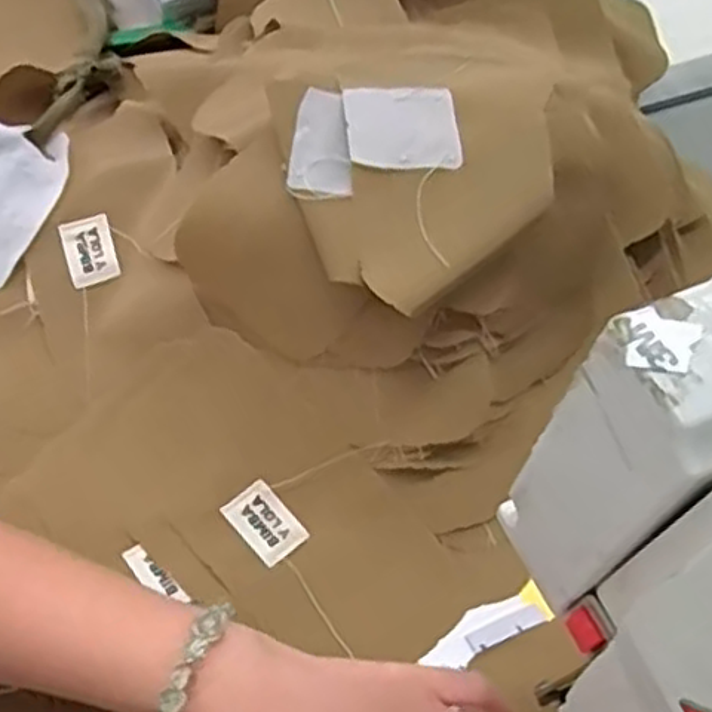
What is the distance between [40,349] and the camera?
48.1 cm

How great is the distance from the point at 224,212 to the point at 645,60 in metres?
0.348

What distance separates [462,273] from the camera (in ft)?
1.349

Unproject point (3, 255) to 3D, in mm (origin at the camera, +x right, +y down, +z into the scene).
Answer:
(-198, -56, 491)

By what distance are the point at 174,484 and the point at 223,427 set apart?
0.038 metres

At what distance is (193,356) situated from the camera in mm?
459

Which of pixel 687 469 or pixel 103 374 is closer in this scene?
pixel 687 469

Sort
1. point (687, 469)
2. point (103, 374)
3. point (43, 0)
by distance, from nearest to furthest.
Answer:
point (687, 469), point (103, 374), point (43, 0)

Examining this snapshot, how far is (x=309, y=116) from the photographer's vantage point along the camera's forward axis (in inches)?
16.82

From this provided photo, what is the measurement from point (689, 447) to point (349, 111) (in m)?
0.266

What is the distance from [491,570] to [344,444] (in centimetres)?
9.6

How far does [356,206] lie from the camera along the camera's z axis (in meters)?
0.416

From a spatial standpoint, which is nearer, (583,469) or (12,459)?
(583,469)

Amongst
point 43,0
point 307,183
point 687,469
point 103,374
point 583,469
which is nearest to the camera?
point 687,469

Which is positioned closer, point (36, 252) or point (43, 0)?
point (36, 252)

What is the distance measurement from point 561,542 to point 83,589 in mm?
186

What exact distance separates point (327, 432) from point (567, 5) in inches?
13.67

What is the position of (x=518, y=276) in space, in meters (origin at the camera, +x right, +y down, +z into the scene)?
(0.078, -0.038, 0.443)

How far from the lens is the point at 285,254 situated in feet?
1.421

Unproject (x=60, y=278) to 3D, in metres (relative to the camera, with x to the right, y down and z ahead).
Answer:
(-0.167, -0.044, 0.495)

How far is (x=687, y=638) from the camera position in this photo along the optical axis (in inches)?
9.01

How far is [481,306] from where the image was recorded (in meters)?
0.435

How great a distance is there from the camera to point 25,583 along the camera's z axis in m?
0.341
